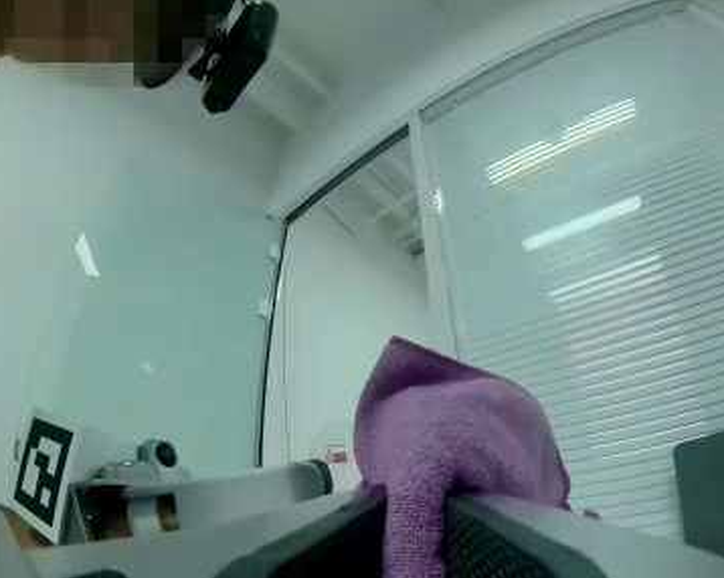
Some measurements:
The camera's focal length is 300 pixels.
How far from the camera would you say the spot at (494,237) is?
76.8 cm
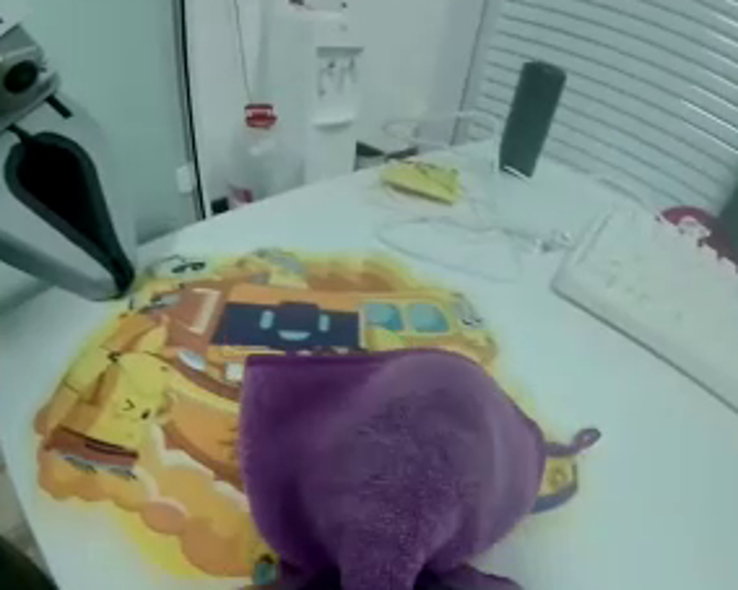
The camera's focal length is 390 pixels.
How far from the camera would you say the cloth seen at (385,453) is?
11.1 cm
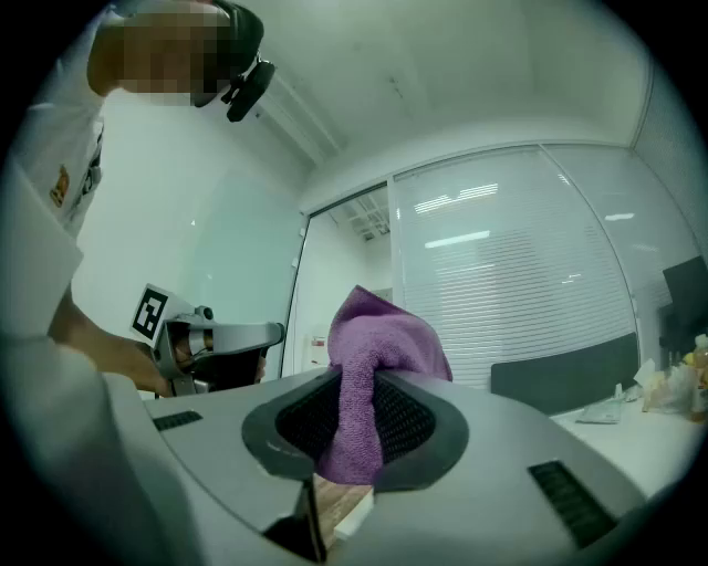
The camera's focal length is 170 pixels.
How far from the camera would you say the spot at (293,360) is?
155.2 cm
